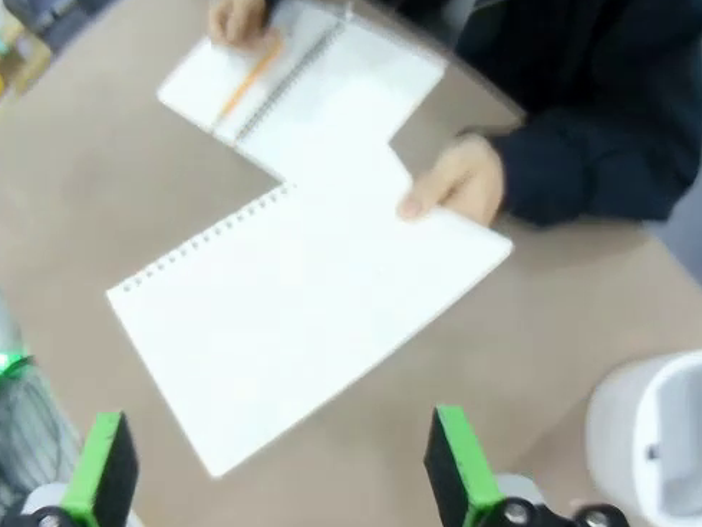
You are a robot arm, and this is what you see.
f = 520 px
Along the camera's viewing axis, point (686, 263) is 128.4 centimeters out.
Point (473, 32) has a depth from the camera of 54.7 centimeters.
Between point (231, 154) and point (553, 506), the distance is 48.5 centimeters.
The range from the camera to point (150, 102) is 59.3 centimeters.
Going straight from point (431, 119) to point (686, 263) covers 117.0 centimeters.
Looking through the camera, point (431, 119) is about 52.7 centimeters away.
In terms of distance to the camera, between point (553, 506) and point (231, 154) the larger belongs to point (231, 154).
